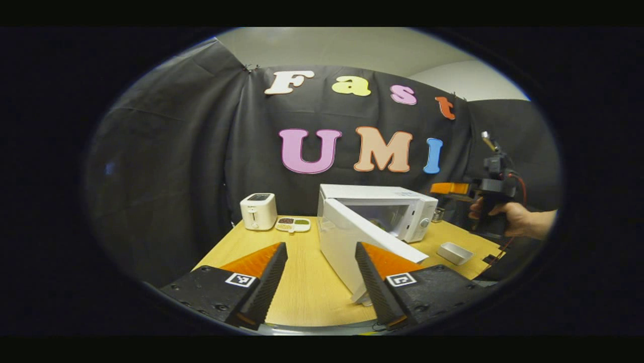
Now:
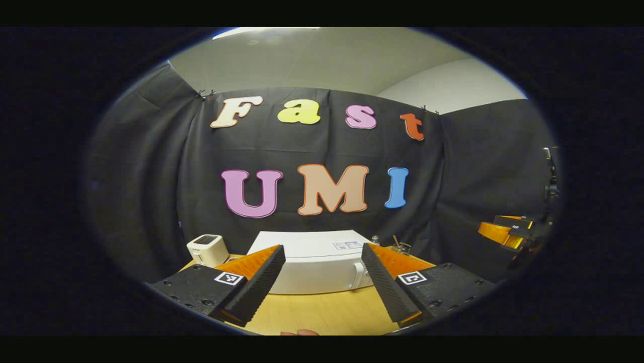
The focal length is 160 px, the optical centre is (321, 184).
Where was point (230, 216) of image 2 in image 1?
[283, 173]
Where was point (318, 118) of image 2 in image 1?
[369, 91]
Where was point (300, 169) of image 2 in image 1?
[358, 130]
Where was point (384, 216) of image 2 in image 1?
[422, 179]
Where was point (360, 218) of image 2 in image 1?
[403, 178]
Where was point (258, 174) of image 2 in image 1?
[318, 133]
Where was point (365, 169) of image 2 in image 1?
[409, 136]
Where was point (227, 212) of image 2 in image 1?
[280, 169]
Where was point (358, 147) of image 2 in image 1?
[403, 118]
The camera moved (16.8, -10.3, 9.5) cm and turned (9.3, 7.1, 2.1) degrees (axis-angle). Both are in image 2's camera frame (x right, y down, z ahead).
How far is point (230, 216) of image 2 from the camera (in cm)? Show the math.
Same point in image 1: (283, 173)
Lens distortion: too large to triangulate
Depth ≈ 68.1 cm
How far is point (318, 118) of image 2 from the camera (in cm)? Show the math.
Same point in image 1: (369, 91)
Lens distortion: too large to triangulate
Depth ≈ 74.8 cm
